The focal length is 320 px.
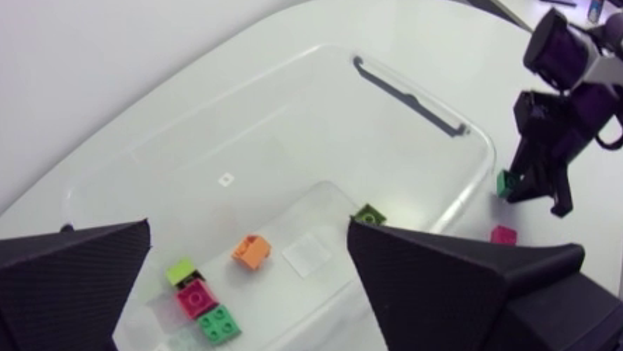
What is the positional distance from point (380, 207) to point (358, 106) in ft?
0.46

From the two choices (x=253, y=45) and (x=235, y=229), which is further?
(x=253, y=45)

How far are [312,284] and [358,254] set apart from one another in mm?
244

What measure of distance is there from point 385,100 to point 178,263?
25.5cm

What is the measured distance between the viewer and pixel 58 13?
11.98 inches

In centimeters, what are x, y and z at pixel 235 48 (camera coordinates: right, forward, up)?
(-14.9, 59.4, 25.8)

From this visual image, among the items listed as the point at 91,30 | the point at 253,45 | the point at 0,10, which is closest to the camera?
the point at 0,10

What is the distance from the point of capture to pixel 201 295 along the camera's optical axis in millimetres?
288

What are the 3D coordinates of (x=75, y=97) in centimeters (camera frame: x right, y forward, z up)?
(-38.2, 40.2, 12.3)

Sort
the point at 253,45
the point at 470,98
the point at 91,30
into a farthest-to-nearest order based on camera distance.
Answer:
the point at 253,45 > the point at 470,98 > the point at 91,30

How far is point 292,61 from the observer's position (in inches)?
10.39

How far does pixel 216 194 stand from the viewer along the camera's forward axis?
0.928 feet

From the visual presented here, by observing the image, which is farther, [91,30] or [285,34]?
[285,34]

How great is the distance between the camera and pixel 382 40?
1.997 feet

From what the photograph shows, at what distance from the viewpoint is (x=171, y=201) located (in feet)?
0.82

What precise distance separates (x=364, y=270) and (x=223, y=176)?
20.6 cm

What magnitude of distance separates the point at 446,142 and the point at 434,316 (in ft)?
0.68

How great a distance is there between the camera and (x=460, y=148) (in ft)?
0.77

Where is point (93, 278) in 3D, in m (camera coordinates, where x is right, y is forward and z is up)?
(-0.048, 0.058, -0.025)

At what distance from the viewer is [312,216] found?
1.231 feet

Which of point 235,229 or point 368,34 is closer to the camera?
point 235,229

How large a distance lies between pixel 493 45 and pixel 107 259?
799 mm

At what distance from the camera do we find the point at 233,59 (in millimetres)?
569
